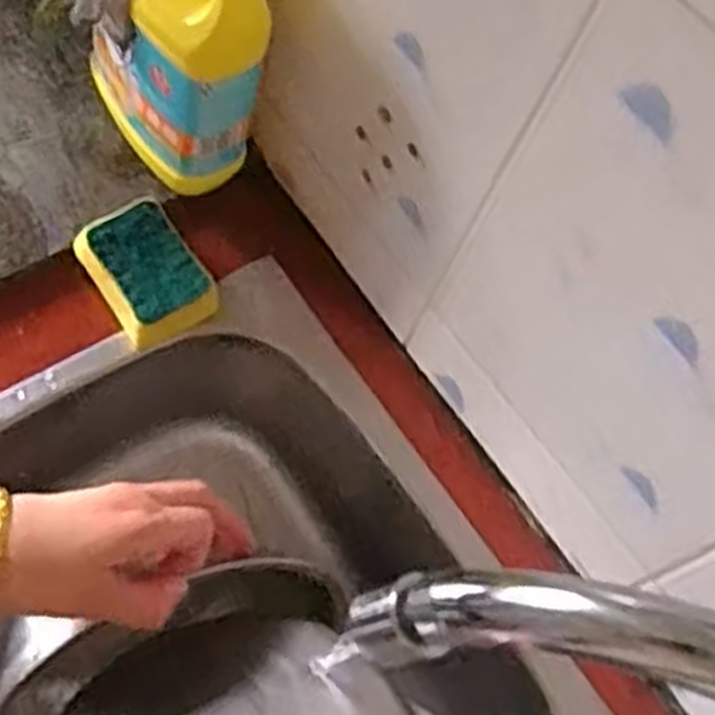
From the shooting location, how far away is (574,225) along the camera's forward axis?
515 mm

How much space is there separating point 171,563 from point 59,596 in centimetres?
6.4

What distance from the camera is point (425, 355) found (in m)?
0.690

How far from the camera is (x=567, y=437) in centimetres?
61.3

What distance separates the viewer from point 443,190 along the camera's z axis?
58.5cm

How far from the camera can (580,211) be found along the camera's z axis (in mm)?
505

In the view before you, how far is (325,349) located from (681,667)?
42.0cm

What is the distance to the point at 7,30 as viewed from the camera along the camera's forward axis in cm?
73.6

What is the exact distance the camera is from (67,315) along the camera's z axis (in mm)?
664

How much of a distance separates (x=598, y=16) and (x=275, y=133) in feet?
1.004

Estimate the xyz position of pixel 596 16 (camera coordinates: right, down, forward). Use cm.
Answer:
(10.0, -14.5, 42.1)

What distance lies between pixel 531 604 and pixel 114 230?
1.390 feet

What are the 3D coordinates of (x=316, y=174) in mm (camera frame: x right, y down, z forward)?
(-28, -127, 673)

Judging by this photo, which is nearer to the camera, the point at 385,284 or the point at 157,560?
the point at 157,560

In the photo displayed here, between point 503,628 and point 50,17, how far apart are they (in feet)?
1.978

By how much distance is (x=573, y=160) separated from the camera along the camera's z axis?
1.594 feet

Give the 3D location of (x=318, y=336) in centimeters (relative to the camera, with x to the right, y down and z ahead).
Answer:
(-2.9, -1.7, 71.6)

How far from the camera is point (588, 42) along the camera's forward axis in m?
0.431

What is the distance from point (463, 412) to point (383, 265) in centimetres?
10.9
